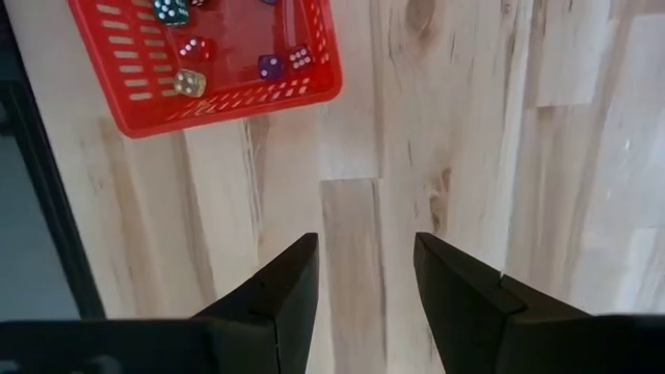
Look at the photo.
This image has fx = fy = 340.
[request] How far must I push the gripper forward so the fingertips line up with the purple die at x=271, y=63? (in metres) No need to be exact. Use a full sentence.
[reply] Depth-wise, along the approach, the purple die at x=271, y=63 lies in front of the fingers by 0.11 metres.
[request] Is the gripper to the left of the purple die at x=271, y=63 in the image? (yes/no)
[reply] no
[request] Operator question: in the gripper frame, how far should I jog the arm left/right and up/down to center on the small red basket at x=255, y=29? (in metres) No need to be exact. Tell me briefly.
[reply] Move the gripper 0.06 metres left and 0.07 metres up.
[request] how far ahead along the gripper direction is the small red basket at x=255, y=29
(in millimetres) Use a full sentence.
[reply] The small red basket at x=255, y=29 lies ahead of the gripper tips, along the gripper axis, by 125 millimetres.
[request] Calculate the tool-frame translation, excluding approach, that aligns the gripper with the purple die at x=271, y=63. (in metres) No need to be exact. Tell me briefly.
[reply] Shift 0.05 metres left and 0.05 metres up.
